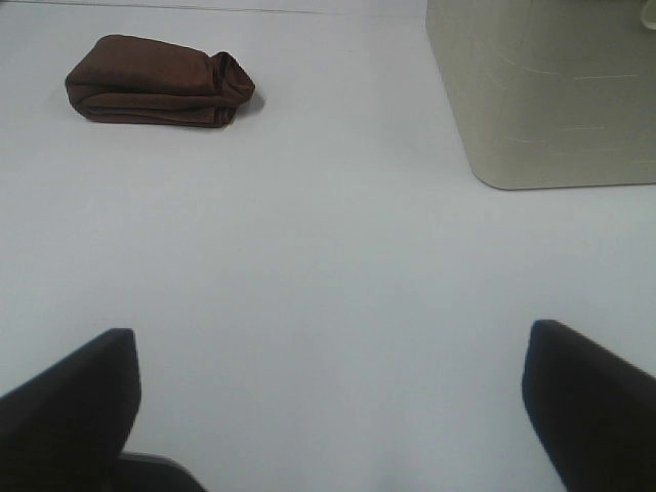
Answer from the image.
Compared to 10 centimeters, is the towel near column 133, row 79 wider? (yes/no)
no

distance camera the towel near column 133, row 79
~0.522 meters

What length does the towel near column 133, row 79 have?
~0.186 meters

